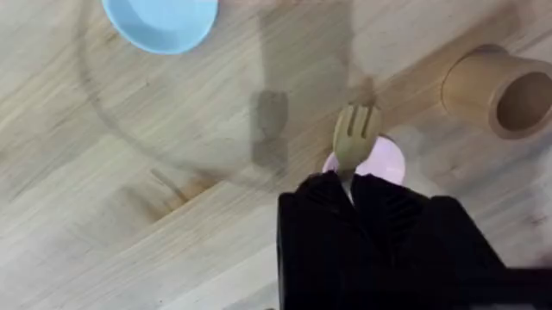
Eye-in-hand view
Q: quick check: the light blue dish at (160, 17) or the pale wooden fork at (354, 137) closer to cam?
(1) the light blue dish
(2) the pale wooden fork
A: 2
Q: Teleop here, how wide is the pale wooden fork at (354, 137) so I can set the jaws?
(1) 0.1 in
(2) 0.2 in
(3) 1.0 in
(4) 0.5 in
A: 3
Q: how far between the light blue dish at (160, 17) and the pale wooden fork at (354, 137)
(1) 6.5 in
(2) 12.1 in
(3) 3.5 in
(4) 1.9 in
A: 1
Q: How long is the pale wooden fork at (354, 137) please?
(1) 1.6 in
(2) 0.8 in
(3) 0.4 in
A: 1
